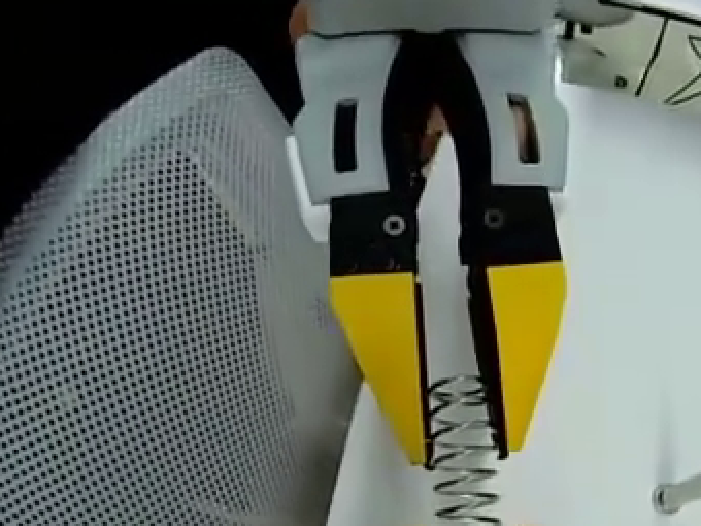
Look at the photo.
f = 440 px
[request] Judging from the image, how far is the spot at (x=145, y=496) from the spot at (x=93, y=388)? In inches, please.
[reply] 2.0 inches
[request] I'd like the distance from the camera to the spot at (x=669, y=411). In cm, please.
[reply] 17.8 centimetres
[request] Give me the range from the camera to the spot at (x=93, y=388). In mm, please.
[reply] 151 millimetres
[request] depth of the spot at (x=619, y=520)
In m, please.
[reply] 0.151 metres
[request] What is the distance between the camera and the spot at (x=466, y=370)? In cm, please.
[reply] 22.5 centimetres
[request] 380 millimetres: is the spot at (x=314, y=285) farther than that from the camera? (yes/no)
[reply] no
